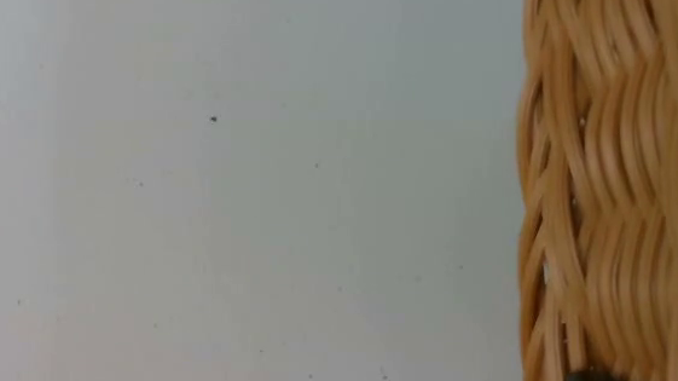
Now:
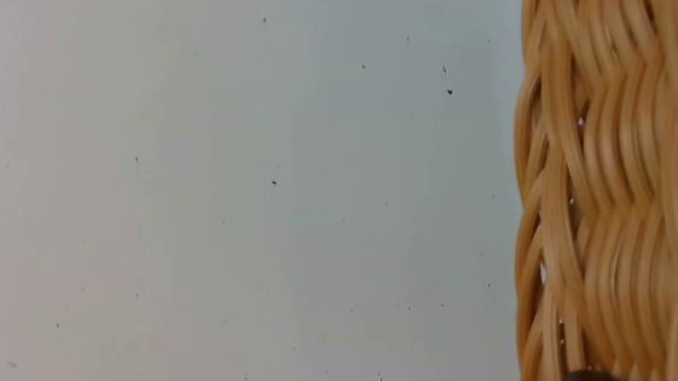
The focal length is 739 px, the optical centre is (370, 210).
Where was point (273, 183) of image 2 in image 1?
[212, 125]
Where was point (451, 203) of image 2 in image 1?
[462, 133]
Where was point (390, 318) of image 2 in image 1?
[394, 296]
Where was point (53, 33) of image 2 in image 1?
out of view
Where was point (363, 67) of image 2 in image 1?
out of view
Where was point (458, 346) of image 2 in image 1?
[486, 322]
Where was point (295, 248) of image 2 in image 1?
[253, 215]
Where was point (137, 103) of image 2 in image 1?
out of view
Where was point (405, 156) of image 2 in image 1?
[395, 74]
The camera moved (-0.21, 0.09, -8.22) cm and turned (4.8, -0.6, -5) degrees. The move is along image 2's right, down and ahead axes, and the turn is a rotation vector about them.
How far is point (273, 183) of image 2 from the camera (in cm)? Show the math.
Match in image 1: (212, 125)
Lens distortion: small
Corrected for the turn = (212, 125) rotated by (-4.8, 0.6, 5) degrees = (226, 174)
Shift in x = 226 - 273 = -47 px
Pixels from centre = 226 - 370 = -144 px
Depth = (focal length * move right - pixels from centre * move ahead) / shift = (739 * (-0.21) - (-144) * (-8.22)) / (-47) = (-155.19 - 1183.68) / (-47) = -1338.87 / (-47) = 28.5 cm
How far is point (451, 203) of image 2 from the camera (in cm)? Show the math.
Match in image 1: (462, 133)
Lens distortion: small
Corrected for the turn = (462, 133) rotated by (-4.8, 0.6, 5) degrees = (473, 204)
Shift in x = 473 - 451 = 22 px
Pixels from centre = 473 - 370 = 103 px
Depth = (focal length * move right - pixels from centre * move ahead) / shift = (739 * (-0.21) - 103 * (-8.22)) / 22 = (-155.19 - (-846.66)) / 22 = 691.47 / 22 = 31.4 cm
